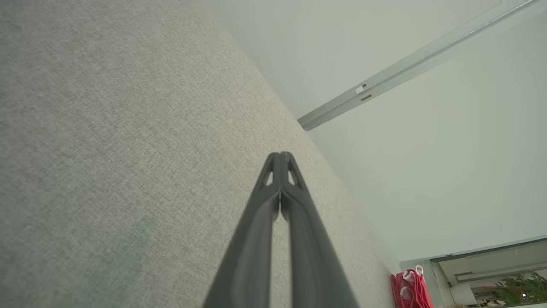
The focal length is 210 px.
The red garment located at (410, 291) vs the grey table located at (106, 150): how much deeper into the scene is the first in millimeters? No need to be exact.
Answer: ~289 millimetres
Quick check: how far is the grey table located at (106, 150) from the red garment located at (410, 291) in millimeters? No need to be exact.
Answer: ~564 millimetres
From this vantage point, how far off is the spot at (380, 259) in millimeters? No need to be exact.
Answer: ~419 millimetres
Could you estimate how far the spot at (388, 213) is from the camera in millimeters? No need to be exact.
Answer: ~912 millimetres
How far does the spot at (445, 247) sit from the spot at (39, 130) in millimeters? No need to be exact.
Answer: ~1352 millimetres
